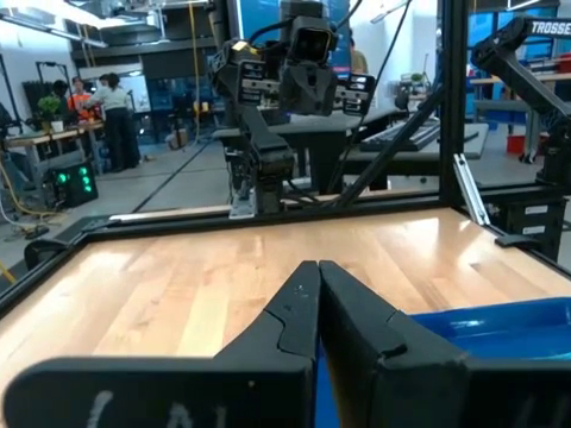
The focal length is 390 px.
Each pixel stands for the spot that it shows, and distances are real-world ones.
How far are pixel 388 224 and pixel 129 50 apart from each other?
568.7 cm

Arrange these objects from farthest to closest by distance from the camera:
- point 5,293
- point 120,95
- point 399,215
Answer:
point 120,95 → point 399,215 → point 5,293

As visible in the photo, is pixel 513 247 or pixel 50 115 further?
pixel 50 115

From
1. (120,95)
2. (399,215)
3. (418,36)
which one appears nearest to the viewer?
(399,215)

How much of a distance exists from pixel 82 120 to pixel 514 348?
5.76m

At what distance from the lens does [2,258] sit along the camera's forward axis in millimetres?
3039

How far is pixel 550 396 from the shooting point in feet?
0.12

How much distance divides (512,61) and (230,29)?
710 mm

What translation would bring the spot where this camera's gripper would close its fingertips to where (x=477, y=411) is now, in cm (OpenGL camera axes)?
(0.9, 0.1, 7.4)

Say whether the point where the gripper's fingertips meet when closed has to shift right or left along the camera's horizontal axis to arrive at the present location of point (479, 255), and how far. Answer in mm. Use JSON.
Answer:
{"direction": "right", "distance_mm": 277}

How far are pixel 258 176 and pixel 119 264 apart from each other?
29.9cm

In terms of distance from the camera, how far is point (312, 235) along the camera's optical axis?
698mm

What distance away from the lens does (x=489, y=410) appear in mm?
36

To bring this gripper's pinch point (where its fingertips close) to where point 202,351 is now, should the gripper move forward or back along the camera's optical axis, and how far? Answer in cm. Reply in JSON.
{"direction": "forward", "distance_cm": 30.1}

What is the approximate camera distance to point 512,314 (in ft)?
1.30

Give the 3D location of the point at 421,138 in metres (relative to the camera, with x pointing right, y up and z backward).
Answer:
(0.371, 0.206, -1.053)

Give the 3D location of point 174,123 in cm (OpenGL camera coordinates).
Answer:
(-162.4, 132.6, -560.6)

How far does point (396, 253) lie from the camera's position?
1.953ft

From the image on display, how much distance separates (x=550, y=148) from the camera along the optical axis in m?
0.80

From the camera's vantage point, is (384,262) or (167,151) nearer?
(384,262)

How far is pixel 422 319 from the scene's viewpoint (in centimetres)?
39.5

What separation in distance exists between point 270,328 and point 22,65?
6329 mm

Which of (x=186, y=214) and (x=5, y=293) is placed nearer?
(x=5, y=293)

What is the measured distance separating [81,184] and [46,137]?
0.67 metres

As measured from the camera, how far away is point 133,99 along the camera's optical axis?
5504 millimetres

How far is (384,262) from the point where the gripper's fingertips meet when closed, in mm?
486

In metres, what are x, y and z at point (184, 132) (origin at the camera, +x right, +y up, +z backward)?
(-1.501, 1.215, -5.739)
